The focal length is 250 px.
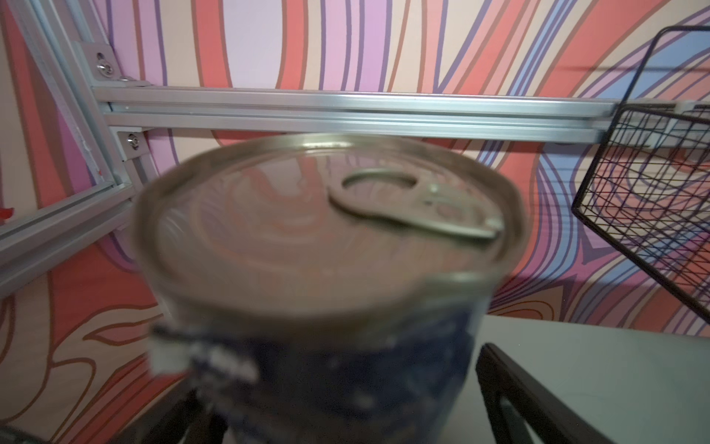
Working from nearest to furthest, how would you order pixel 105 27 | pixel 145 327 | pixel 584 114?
pixel 584 114 → pixel 105 27 → pixel 145 327

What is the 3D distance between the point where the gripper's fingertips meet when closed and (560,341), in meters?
0.131

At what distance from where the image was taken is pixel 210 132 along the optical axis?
25.8cm

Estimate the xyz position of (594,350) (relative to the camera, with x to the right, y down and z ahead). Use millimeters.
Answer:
(134, 70, 140)

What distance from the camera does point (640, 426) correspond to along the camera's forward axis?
0.111 meters

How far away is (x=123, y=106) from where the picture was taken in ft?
0.740

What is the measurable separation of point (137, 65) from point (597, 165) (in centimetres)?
41.7

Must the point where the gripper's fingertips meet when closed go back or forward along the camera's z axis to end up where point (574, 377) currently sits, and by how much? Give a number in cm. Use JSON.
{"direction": "forward", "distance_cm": 3.4}

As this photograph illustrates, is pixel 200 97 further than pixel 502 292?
No

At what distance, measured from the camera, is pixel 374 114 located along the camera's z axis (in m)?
0.217

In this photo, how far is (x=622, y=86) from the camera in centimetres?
22.6

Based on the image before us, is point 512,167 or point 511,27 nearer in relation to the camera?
point 511,27

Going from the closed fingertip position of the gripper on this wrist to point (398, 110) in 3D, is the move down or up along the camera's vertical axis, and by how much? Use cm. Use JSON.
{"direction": "up", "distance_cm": 13.6}

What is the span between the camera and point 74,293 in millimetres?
233

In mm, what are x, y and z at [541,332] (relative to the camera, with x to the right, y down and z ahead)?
(111, 65, 149)

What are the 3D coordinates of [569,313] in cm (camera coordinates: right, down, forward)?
(29.8, 12.7, 34.9)

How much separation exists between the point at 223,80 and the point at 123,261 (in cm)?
21.9

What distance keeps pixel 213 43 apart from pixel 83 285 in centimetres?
24.9

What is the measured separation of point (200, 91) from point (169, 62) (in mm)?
54

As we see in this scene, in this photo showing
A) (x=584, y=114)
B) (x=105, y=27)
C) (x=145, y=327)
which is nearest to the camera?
(x=584, y=114)

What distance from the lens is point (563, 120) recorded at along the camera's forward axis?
7.99 inches

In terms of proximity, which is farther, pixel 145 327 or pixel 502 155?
pixel 145 327

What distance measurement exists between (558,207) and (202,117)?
1.238 ft

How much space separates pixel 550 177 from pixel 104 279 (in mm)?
481

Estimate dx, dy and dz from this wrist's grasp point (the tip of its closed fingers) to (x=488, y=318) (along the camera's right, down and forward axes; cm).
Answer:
(8.4, 0.9, 6.4)

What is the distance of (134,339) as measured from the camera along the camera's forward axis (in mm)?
294

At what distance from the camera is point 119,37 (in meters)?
0.222
